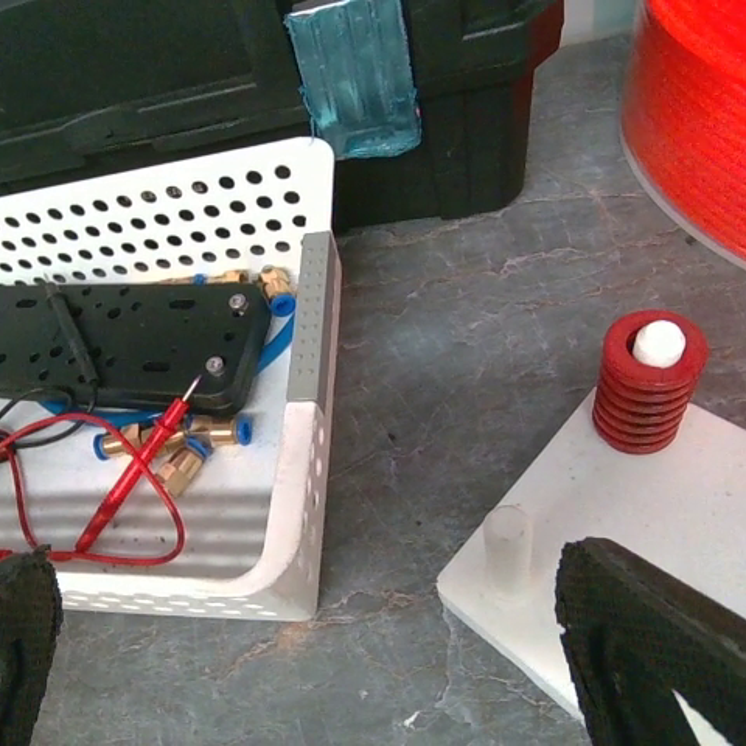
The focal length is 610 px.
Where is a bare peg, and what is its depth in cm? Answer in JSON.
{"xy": [507, 547], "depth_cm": 17.4}
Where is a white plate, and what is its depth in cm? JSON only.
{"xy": [725, 529], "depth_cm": 20.6}
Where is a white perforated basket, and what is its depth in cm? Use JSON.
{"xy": [313, 389], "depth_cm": 20.5}
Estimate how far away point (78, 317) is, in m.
0.339
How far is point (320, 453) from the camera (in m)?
0.258
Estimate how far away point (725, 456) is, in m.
0.218
